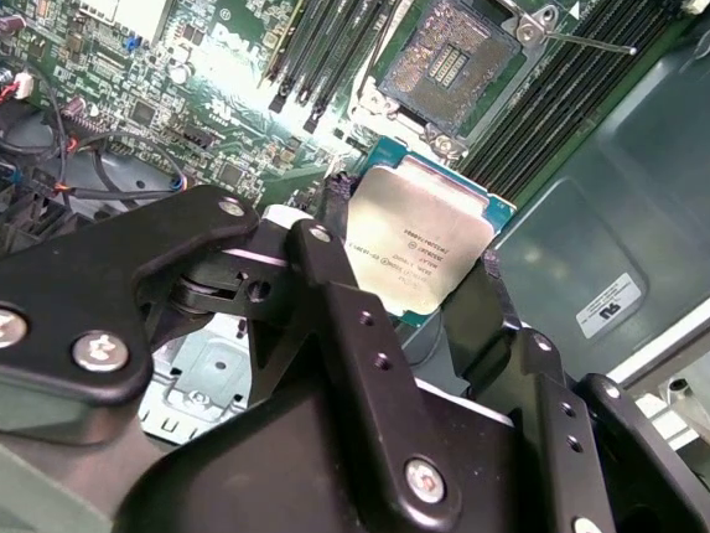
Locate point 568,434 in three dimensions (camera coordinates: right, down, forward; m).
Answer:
(0.038, 0.030, 0.086)

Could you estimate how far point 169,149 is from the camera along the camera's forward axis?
294 millimetres

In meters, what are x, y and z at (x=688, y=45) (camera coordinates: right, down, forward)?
(0.167, -0.111, 0.241)

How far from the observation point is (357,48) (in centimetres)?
25.5

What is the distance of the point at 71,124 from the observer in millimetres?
285

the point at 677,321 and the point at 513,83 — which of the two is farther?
the point at 513,83

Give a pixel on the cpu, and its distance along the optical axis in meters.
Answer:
(424, 242), 0.145 meters

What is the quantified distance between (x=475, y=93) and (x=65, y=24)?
0.218 meters

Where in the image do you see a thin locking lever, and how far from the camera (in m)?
[585, 40], 0.241 m

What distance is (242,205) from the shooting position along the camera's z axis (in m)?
0.110

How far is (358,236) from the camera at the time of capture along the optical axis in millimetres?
144

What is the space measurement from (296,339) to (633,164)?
215mm

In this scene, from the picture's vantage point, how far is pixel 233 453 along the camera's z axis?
0.060 m

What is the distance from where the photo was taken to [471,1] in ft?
0.787

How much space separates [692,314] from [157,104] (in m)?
0.276

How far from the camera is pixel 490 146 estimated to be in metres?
0.280

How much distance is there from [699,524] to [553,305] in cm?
16.3

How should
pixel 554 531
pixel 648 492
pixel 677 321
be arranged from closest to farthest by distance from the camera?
1. pixel 554 531
2. pixel 648 492
3. pixel 677 321

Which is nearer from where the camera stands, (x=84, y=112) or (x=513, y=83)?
(x=513, y=83)
